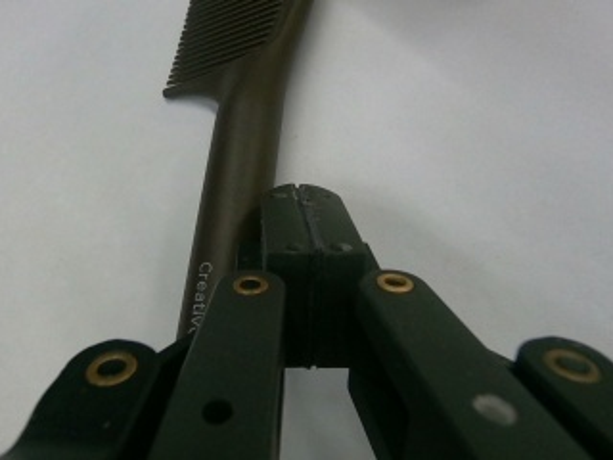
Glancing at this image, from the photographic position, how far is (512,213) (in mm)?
102

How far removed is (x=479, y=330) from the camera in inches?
3.72

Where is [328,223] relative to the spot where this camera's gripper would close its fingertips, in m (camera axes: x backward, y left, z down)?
(0.025, -0.006, -0.010)

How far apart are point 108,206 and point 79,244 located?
1.4 cm

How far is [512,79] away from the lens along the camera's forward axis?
0.12m

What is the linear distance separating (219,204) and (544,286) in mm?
75

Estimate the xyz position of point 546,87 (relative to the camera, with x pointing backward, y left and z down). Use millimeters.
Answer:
(-112, -61, -37)

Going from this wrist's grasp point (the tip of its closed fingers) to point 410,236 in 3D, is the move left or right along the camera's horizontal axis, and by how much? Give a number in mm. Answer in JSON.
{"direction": "right", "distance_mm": 27}

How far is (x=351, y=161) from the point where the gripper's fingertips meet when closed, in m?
0.03

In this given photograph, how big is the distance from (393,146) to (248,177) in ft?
0.13

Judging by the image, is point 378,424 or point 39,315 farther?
point 39,315

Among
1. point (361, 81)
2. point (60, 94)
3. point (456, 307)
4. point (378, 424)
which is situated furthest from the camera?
point (60, 94)

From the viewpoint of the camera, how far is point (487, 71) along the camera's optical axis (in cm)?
11.7

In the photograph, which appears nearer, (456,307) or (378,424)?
(378,424)

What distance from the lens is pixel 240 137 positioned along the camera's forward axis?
0.11 m

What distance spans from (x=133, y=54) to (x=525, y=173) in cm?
13.0

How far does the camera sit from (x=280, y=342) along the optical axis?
0.06 m

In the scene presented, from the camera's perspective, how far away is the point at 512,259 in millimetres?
98

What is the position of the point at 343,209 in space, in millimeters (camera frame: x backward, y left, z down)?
(-93, -8, -4)

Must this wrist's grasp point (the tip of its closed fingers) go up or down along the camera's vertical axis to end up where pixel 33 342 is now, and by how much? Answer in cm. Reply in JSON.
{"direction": "down", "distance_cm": 2.4}

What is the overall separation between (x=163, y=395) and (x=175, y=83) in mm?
105

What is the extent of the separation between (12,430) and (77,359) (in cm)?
7.4

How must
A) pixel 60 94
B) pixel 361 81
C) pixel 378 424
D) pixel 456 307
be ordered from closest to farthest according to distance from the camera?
pixel 378 424, pixel 456 307, pixel 361 81, pixel 60 94

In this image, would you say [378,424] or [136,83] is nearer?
[378,424]

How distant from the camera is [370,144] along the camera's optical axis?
0.12 m

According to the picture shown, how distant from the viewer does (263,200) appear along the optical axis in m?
0.10

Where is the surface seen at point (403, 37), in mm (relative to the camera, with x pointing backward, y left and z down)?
(-126, -28, -57)
